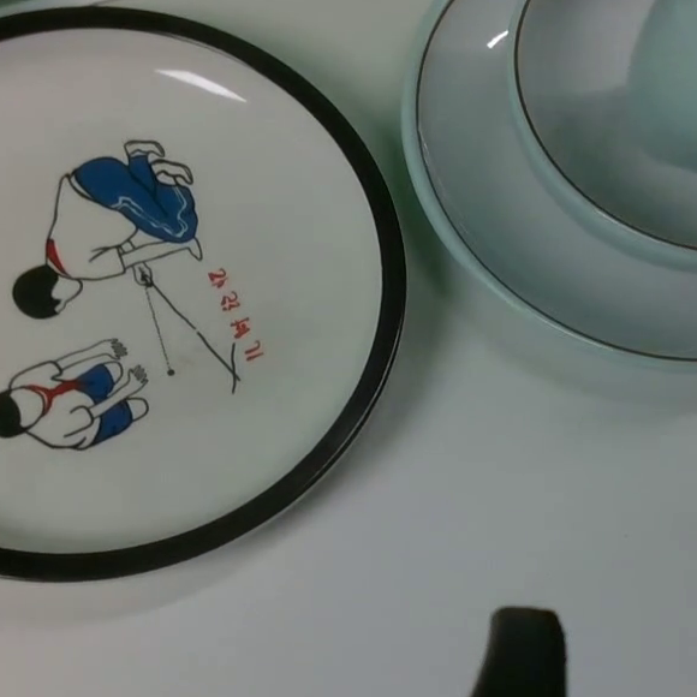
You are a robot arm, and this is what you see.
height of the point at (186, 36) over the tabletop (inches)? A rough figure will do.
1 inch
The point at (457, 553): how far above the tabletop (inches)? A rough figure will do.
0 inches
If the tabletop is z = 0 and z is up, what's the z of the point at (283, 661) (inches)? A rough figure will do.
0 inches
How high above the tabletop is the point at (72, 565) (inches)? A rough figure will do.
1 inch
